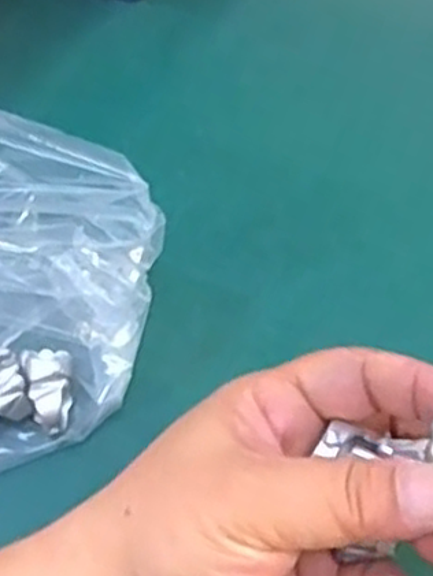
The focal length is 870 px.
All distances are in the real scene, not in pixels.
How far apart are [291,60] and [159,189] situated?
0.114 meters

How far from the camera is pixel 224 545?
0.231 meters

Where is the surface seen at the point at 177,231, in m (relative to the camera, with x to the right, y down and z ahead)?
(-0.018, -0.026, 0.406)

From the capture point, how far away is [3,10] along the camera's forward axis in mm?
496

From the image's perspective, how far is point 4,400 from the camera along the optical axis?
1.133 ft

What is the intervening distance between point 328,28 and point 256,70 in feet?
0.172

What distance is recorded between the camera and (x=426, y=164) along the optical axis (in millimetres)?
427

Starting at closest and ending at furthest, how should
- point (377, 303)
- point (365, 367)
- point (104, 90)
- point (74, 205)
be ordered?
point (365, 367)
point (74, 205)
point (377, 303)
point (104, 90)

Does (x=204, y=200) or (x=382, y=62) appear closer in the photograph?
(x=204, y=200)

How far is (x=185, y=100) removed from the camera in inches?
17.86

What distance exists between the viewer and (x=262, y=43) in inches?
18.90

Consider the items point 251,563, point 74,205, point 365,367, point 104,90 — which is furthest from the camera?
point 104,90

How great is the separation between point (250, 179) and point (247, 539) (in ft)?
0.741

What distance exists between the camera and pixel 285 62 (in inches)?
18.51

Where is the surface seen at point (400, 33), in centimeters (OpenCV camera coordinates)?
(10.1, -14.0, 47.6)

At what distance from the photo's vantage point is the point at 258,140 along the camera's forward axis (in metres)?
0.439

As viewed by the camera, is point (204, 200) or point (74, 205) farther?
point (204, 200)

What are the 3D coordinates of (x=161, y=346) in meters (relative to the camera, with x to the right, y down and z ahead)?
(-0.024, 0.024, 0.371)

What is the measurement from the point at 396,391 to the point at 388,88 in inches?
9.45

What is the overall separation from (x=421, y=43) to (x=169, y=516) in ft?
1.072

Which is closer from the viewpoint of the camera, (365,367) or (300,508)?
(300,508)

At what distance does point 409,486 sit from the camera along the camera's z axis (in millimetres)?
231

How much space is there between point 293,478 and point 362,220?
7.89 inches
